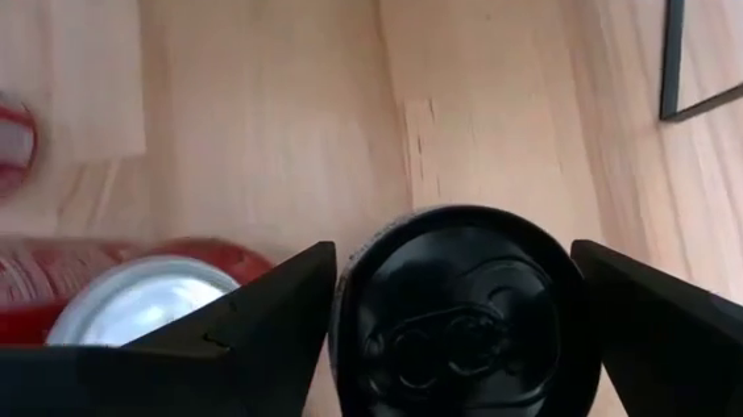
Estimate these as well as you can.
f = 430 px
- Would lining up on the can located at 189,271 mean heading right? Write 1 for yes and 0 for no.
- 0
